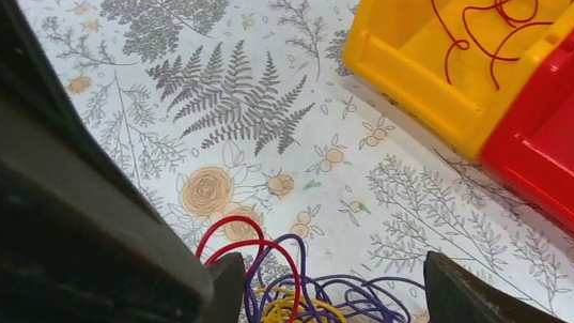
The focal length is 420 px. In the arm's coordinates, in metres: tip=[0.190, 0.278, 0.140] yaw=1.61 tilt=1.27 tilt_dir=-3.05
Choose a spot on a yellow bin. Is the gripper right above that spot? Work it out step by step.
Yellow bin: at (456, 64)
Spot straight below the gripper: (368, 316)
Gap right in the image ≈ 0.072 m
Gap up in the image ≈ 0.179 m
Image right, in the arm's axes = (cos(yaw), sin(yaw)) = (cos(1.61), sin(1.61)) = (-0.039, 0.999)
Image up, in the arm's axes = (-sin(yaw), cos(yaw)) = (-0.999, -0.039)
Move = gap right × image right + gap up × image up = 0.072 × (-0.039, 0.999) + 0.179 × (-0.999, -0.039) = (-0.182, 0.065) m
Goal = tip + move = (0.190, 0.278) + (-0.182, 0.065) = (0.008, 0.343) m
Length of the move = √((-0.182)² + 0.065²) = 0.193 m
Lined up (within 0.02 m)? 0.193 ≥ 0.02, so no
